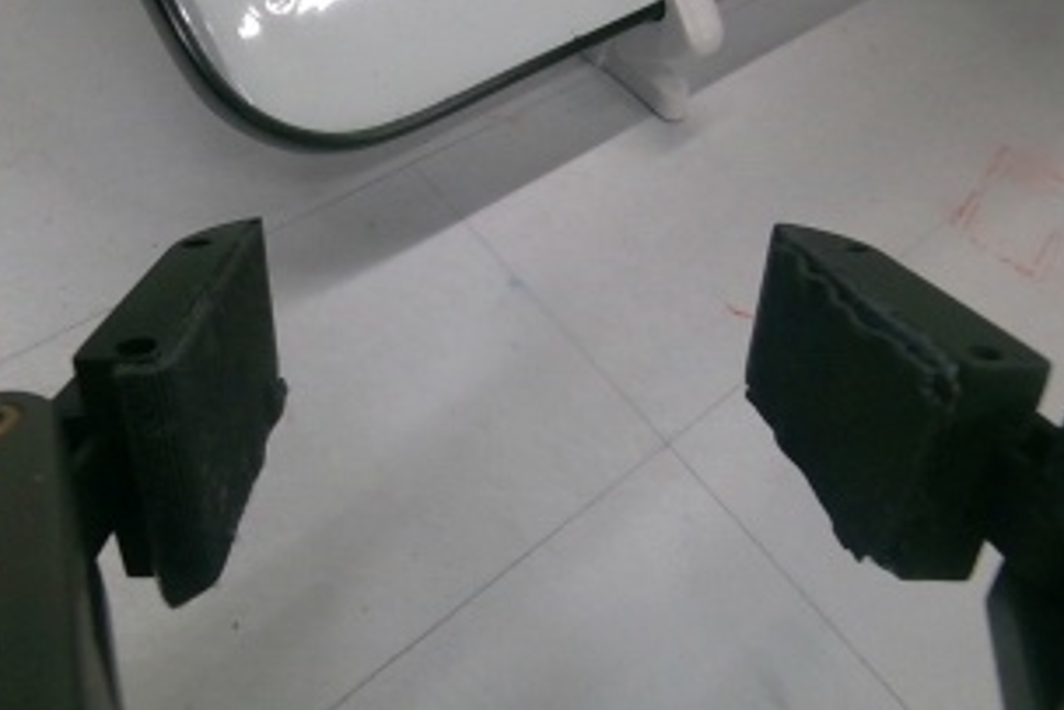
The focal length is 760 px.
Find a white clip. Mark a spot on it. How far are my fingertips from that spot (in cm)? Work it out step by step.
Where the fingertips would meet: pixel (502, 313), depth ≈ 10.8 cm
White clip: pixel (645, 57), depth ≈ 20.1 cm
Ahead = object depth - fingertip depth = 20.1 - 10.8 = 9.3 cm
Right of the fingertips ≈ 4.2 cm
Down from the fingertips ≈ -7.2 cm
Straight-line distance = √(ahead² + right² + down²) = √(9.3² + 4.2² + (-7.2)²) = 12.5 cm
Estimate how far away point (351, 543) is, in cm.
14.2
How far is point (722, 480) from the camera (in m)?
0.158
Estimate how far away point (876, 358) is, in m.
0.083
